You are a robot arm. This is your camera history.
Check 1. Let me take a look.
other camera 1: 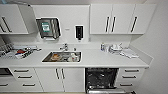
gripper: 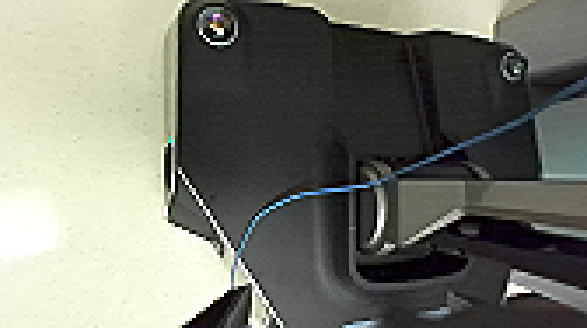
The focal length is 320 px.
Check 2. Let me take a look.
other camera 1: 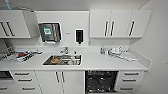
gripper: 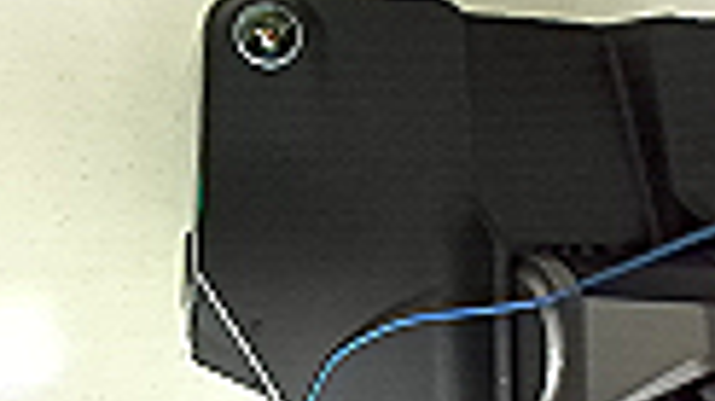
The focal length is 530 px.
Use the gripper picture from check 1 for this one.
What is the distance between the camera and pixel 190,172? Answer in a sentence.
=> The camera's distance to pixel 190,172 comes out to 398 mm.
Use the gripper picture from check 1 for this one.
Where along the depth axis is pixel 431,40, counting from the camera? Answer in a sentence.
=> In camera coordinates, pixel 431,40 has a depth of 547 mm.
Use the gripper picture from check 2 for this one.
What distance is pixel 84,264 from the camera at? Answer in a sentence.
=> Pixel 84,264 sits 666 mm from the camera.
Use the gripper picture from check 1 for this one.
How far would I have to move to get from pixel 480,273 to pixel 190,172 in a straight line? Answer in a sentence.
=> Measured point to point, pixel 480,273 and pixel 190,172 are 479 mm apart.
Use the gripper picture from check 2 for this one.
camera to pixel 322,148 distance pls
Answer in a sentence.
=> The camera's distance to pixel 322,148 comes out to 425 mm.
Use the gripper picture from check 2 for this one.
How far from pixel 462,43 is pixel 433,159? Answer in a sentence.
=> The real-world distance between pixel 433,159 and pixel 462,43 is approximately 111 mm.
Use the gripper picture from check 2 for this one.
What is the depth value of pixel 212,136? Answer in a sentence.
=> The z-distance from the camera to pixel 212,136 is 415 mm.
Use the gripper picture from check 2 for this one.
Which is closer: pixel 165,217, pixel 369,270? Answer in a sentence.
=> Depth-wise, of pixel 165,217 and pixel 369,270, the nearer is pixel 369,270.
